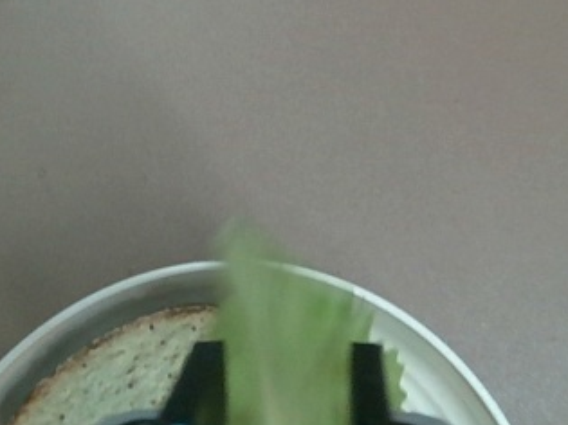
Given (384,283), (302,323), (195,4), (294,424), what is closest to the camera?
(294,424)

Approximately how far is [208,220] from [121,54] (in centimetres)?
7.8

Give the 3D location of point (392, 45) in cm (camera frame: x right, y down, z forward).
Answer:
(4.4, -6.7, 27.5)

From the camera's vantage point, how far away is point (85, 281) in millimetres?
264

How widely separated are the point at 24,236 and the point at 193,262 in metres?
0.064

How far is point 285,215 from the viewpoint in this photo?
0.264 m

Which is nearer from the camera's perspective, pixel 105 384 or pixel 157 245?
pixel 105 384

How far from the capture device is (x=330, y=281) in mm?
246

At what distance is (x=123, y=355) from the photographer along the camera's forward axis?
235 millimetres

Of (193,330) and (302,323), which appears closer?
(302,323)

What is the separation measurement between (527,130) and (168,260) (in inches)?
5.72

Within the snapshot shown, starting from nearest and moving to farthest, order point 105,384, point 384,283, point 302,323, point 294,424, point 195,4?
1. point 294,424
2. point 302,323
3. point 105,384
4. point 384,283
5. point 195,4

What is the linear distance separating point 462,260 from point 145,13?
0.526ft

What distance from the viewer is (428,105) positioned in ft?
0.881

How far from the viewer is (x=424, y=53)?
27.3cm

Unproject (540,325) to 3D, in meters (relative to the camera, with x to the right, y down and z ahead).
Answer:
(0.092, 0.040, 0.250)

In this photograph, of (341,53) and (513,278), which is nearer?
(513,278)

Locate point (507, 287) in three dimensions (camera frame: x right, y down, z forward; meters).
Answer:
(0.082, 0.027, 0.253)

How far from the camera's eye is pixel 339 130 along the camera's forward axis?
0.883 ft

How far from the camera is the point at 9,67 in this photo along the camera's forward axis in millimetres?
283

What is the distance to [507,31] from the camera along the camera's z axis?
0.273 m

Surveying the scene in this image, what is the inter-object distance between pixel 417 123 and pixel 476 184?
0.033 m

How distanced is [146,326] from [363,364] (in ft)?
0.352
